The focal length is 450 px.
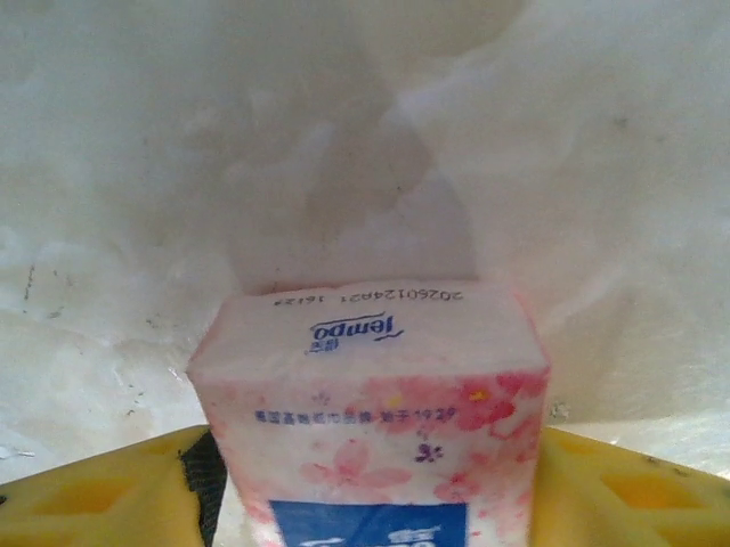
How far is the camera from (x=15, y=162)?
0.082 meters

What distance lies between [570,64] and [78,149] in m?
0.082

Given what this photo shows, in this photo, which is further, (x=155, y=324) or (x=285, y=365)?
(x=155, y=324)

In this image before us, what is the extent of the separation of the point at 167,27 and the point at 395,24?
3.5cm

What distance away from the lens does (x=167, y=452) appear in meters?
0.077

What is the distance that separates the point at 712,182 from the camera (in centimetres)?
6.9

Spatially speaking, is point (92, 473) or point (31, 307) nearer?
point (92, 473)

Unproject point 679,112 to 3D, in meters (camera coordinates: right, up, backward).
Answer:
(0.046, 0.024, -0.065)

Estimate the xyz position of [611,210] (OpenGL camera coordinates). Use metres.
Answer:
(0.040, 0.011, -0.073)

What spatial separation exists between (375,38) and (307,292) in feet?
0.144

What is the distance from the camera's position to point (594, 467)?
0.071 metres

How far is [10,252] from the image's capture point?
3.64 inches

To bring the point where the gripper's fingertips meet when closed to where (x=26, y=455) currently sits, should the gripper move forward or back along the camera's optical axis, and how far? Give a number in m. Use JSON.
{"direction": "forward", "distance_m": 0.035}

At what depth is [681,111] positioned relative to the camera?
6.5 centimetres

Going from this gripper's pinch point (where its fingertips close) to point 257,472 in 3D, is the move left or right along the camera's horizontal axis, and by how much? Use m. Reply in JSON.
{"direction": "left", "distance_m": 0.019}

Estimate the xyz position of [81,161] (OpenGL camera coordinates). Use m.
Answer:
(-0.051, 0.021, -0.080)

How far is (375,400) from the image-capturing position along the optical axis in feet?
0.214

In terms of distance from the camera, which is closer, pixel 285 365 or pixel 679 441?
pixel 285 365

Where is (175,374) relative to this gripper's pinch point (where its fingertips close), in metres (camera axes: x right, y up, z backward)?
(-0.045, 0.013, -0.011)

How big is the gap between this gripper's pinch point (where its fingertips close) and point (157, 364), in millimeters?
52

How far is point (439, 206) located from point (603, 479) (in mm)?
50

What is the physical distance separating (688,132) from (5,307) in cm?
13.7

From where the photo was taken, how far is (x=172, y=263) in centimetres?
8.9

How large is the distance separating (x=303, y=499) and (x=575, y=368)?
58mm

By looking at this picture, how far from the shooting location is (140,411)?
0.112 metres
